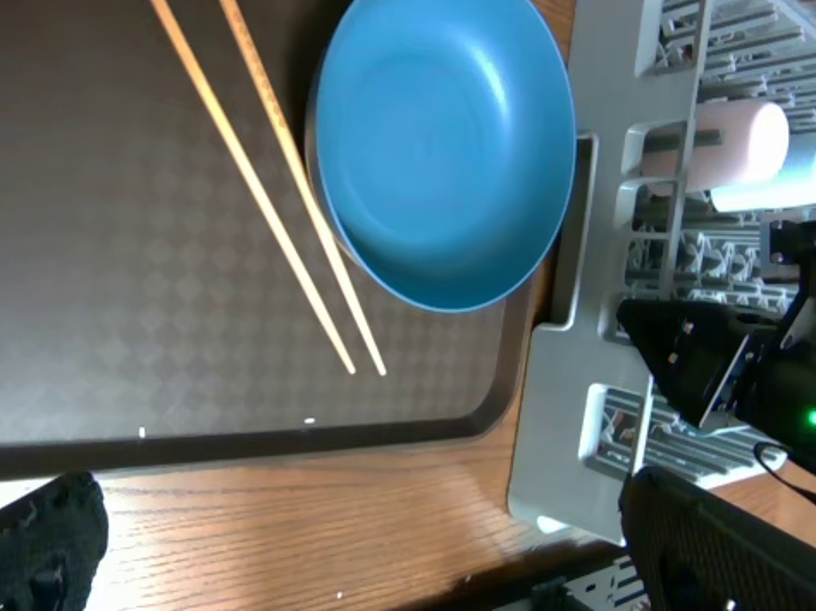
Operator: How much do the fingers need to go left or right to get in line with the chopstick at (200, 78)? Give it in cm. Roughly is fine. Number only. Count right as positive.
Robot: -8
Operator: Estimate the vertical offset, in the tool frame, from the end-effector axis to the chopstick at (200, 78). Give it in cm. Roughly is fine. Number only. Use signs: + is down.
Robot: -5
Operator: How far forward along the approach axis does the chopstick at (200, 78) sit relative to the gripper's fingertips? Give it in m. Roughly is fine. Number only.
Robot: 0.24
